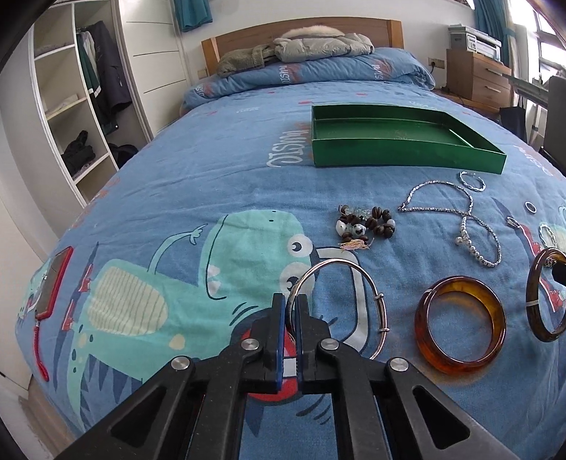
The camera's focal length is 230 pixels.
What distance is the point at column 122, row 124 from the camera at? (Unit: cm) Number only.
110.0

Please compare the point at column 191, row 136 and the point at column 107, row 267 and say which is nearer to the camera.
point at column 107, row 267

Between the point at column 320, row 291 and the point at column 117, row 164, what's closest to the camera?
point at column 320, row 291

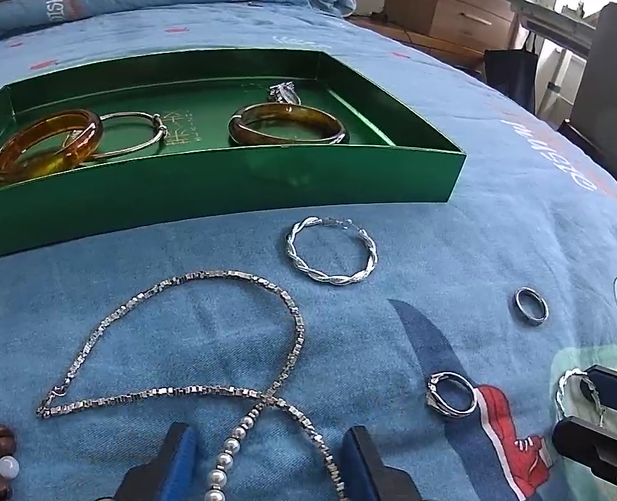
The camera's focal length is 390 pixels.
What distance is the point at column 88, row 327 from the camera at? (Unit: cm) Number only.
12.6

Please compare the point at column 436, row 47 and the point at column 223, row 14 and say which is nearer to the camera.
point at column 223, row 14

Between the point at column 335, row 354 and the point at column 226, row 58, what's closest to the camera?
point at column 335, row 354

